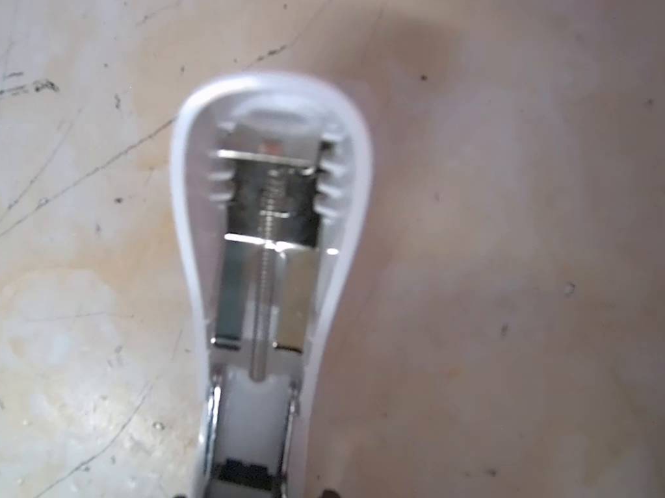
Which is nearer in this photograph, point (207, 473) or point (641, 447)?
point (207, 473)

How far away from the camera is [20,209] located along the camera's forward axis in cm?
9.6

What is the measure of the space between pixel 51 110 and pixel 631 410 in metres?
0.14

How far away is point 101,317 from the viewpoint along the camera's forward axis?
97mm

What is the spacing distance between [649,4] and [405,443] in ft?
0.32

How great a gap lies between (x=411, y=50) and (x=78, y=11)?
76 millimetres

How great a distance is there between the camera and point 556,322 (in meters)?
0.10

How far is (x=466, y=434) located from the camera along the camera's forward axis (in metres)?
0.10

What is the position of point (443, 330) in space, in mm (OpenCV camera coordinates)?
(23, 17, 102)

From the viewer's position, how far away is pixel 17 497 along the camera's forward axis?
9.7 cm

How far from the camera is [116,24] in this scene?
0.10 m

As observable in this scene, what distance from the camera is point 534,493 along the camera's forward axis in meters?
0.10

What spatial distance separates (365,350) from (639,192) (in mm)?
63

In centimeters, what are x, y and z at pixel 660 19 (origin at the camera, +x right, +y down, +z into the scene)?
(6.2, -4.2, 10.2)

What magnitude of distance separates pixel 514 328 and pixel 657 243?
0.03 m

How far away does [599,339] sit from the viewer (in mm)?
103

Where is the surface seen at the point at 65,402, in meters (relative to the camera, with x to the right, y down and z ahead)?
(-0.067, 0.036, 0.098)

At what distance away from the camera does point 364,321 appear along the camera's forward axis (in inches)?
3.96

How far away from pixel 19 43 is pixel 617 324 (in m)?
0.15
